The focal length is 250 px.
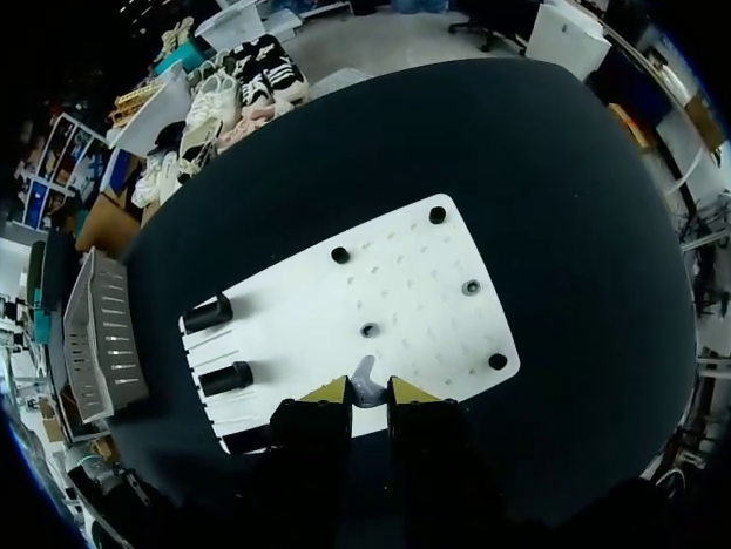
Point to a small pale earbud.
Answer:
(363, 375)

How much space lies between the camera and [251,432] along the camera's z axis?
0.16 metres

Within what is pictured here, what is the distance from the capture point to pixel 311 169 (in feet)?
0.73

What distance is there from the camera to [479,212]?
0.19 m

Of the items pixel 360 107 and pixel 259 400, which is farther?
pixel 360 107

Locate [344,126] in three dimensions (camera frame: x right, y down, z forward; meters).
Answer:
(-0.023, -0.156, 0.226)

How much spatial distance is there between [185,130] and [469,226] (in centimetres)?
83.4

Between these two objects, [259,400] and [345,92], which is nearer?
[259,400]

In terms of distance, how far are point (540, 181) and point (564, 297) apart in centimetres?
11.3

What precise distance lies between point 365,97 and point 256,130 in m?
0.14

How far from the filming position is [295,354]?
0.19m

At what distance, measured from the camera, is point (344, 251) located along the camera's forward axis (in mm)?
182

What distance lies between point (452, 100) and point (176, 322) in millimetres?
403

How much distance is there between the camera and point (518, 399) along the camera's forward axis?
0.16m

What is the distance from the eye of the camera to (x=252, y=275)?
0.21 metres

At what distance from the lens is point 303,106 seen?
24.4cm

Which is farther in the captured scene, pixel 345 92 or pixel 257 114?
pixel 257 114

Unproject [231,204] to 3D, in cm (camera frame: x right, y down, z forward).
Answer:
(-14.5, -7.7, 23.4)
